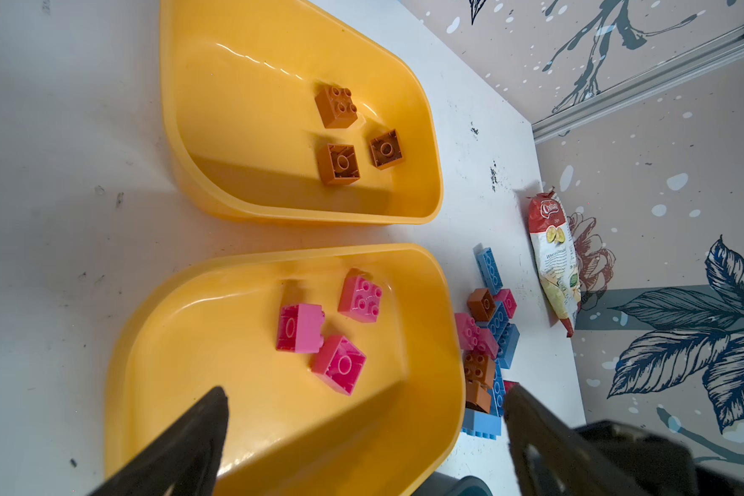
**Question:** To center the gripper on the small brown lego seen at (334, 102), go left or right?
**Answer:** left

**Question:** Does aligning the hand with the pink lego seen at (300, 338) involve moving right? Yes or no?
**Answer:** no

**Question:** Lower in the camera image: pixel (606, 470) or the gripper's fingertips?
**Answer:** pixel (606, 470)

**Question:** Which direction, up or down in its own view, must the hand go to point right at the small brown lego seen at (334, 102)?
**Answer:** up

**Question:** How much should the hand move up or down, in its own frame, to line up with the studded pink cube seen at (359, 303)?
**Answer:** down by 76 mm

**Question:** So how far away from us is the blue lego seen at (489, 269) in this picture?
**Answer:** 438 mm

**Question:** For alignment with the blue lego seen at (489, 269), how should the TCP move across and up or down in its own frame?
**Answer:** right by 192 mm, then down by 152 mm

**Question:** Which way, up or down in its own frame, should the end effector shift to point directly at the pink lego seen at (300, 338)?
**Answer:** down

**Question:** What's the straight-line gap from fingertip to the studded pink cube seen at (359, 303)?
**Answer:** 159 mm

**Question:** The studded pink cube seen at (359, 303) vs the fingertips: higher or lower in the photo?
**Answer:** higher

